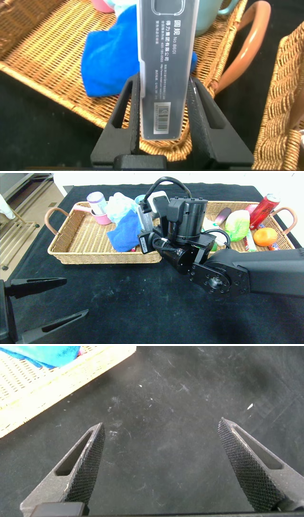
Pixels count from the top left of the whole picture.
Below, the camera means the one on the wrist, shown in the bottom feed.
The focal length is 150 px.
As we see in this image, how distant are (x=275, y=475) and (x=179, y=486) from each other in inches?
8.99

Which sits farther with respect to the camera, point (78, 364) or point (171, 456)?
point (171, 456)

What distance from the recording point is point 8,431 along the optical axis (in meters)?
0.261

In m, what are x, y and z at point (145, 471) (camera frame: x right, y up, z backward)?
(-0.005, -0.075, -0.284)

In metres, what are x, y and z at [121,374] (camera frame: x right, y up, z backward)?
(-0.059, 0.120, -0.324)

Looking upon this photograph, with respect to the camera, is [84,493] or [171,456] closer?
[84,493]

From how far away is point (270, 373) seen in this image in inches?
15.64

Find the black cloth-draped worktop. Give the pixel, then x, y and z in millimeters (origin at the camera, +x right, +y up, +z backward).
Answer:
(190,407), at (90, 50, -331)

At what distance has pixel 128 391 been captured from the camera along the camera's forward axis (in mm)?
318

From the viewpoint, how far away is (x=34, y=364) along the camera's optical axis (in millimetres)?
266

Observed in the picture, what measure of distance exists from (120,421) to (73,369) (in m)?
0.117

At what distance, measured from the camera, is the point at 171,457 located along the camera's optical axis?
0.297m

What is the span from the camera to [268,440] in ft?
1.136

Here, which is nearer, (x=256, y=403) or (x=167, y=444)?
(x=167, y=444)

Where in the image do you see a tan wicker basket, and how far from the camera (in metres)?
[43, 384], 0.229 metres

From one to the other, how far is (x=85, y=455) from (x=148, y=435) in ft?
0.700

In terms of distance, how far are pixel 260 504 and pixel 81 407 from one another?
11.73 inches

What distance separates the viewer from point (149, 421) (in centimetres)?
30.8

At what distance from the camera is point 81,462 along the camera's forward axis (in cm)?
8.6
